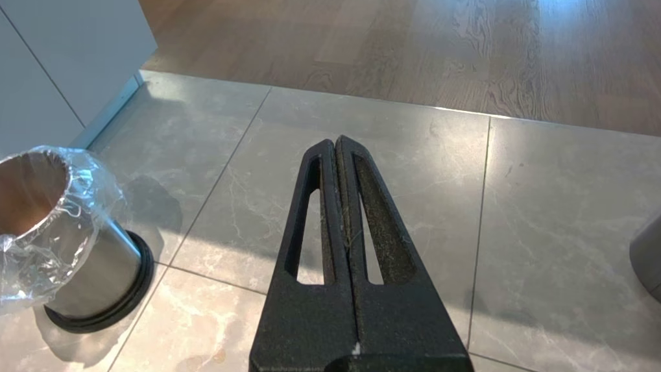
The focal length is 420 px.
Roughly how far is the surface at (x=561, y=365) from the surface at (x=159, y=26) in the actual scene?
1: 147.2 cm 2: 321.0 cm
1
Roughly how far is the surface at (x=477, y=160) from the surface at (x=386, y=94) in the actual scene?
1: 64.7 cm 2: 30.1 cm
2
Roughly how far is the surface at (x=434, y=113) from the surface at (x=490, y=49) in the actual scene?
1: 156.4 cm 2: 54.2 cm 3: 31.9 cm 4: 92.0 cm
3
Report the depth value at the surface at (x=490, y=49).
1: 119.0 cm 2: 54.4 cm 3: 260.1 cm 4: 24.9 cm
1
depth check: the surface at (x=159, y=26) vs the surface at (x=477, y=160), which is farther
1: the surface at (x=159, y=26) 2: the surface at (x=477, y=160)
1
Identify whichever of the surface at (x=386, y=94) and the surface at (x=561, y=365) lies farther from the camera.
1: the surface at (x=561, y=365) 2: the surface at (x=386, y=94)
2
